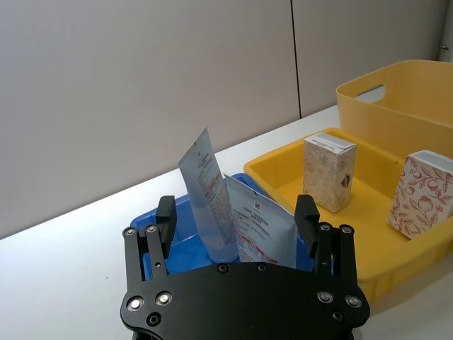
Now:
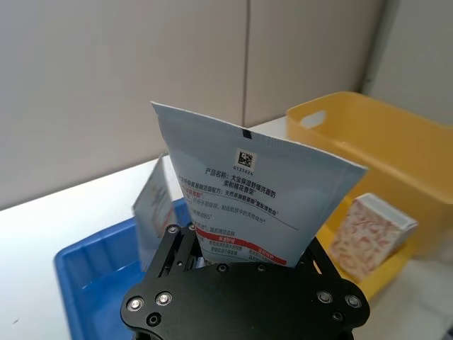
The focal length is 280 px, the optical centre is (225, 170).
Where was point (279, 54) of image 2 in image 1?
[329, 36]
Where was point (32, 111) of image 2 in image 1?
[113, 114]
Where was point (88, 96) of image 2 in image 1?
[154, 98]
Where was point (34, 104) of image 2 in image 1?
[114, 108]
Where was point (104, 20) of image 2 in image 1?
[161, 31]
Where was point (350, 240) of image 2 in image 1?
[408, 202]
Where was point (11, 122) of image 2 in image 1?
[99, 125]
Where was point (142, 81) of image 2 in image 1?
[197, 79]
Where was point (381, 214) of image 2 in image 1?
[438, 166]
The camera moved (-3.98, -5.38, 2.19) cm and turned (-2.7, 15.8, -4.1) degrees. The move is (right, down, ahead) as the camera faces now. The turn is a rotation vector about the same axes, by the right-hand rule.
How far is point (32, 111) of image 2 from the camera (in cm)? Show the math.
Match in image 1: (113, 114)
Lens distortion: small
Without the rotation = (113, 114) rotated by (2.7, -15.8, 4.1) degrees = (13, 77)
Shift in y = 77 - 111 = -34 px
Pixels from centre = 77 - 170 = -93 px
Depth = (focal length × move down - pixels from centre × move ahead) / shift = (280 × (-5.38) - (-93) × 2.19) / (-34) = (-1506.4 - (-203.67)) / (-34) = -1302.73 / (-34) = 38.3 cm
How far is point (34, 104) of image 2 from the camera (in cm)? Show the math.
Match in image 1: (114, 108)
Lens distortion: small
Without the rotation = (114, 108) rotated by (2.7, -15.8, 4.1) degrees = (15, 70)
Shift in y = 70 - 104 = -34 px
Pixels from centre = 70 - 170 = -100 px
Depth = (focal length × move down - pixels from centre × move ahead) / shift = (280 × (-5.38) - (-100) × 2.19) / (-34) = (-1506.4 - (-219)) / (-34) = -1287.4 / (-34) = 37.9 cm
